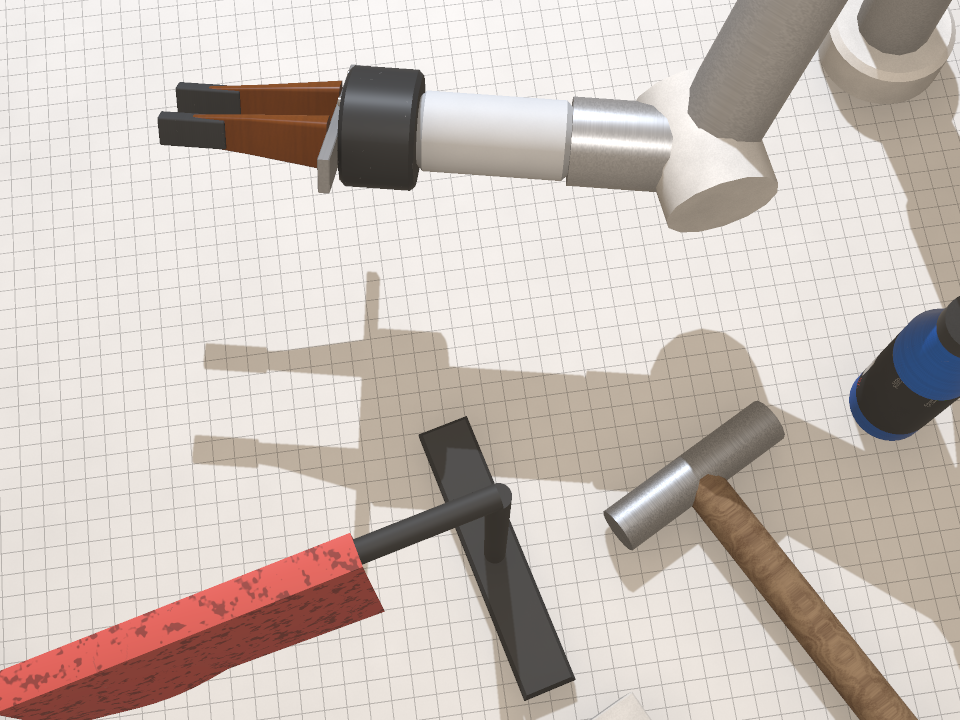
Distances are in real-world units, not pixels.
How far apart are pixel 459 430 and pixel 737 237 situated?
212 mm

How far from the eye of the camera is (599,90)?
32.41 inches

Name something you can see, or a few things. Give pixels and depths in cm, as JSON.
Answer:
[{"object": "hammer", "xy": [755, 551], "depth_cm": 70.7}]

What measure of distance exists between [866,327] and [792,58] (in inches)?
8.49

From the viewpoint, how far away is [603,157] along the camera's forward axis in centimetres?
65.6

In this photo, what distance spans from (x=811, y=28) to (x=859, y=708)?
35.4cm

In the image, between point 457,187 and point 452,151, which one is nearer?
point 452,151

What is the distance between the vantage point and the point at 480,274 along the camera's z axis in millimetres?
784

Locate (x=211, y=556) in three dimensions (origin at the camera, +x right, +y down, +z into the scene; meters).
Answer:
(-0.152, 0.111, 0.731)

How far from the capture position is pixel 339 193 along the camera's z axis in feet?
2.628

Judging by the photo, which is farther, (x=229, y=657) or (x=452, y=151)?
(x=452, y=151)

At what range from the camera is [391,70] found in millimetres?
672

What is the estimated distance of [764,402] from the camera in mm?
759

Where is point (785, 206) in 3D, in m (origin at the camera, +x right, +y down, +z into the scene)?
(0.189, -0.095, 0.798)

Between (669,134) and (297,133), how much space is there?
7.43 inches

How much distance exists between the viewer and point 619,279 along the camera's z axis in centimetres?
78.3

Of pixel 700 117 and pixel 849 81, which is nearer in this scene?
pixel 700 117

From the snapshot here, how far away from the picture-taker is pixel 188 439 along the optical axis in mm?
752
